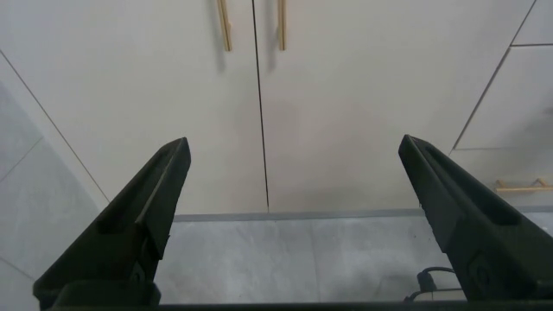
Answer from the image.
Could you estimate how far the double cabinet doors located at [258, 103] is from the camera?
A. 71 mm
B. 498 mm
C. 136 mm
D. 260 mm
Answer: B
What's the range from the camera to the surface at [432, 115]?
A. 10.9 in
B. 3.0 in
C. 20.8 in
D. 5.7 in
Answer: C
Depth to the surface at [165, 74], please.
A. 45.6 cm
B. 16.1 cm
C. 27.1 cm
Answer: A
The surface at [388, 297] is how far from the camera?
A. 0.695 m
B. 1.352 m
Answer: A
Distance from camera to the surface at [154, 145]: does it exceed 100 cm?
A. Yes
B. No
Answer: B
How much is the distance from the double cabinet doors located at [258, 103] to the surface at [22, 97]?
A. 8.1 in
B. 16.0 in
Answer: B
